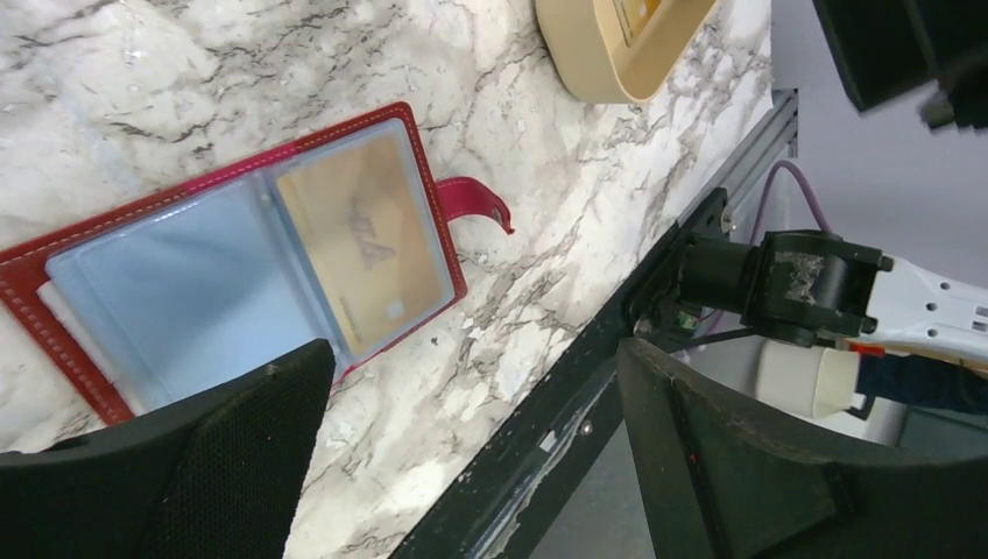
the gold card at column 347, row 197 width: 56 millimeters
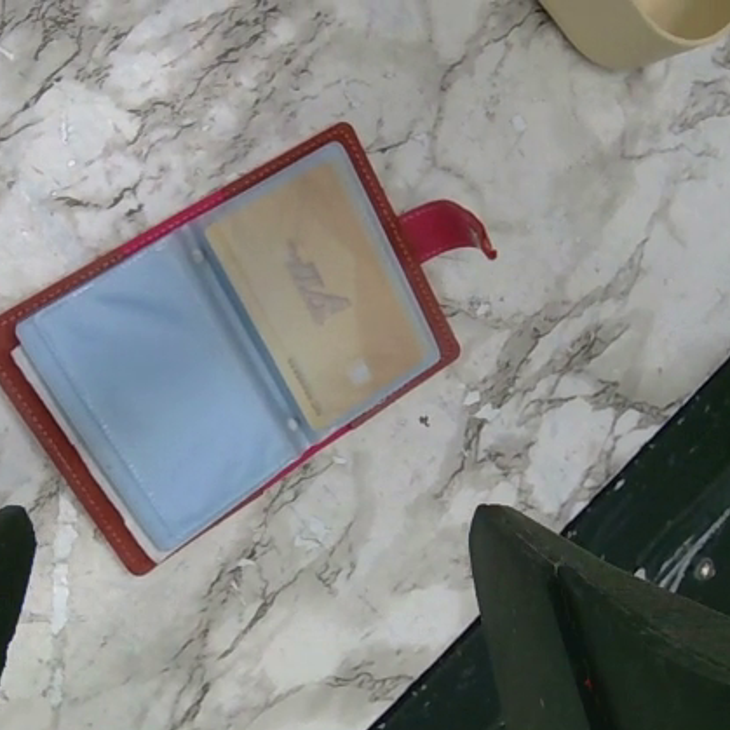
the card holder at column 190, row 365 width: 99 millimeters
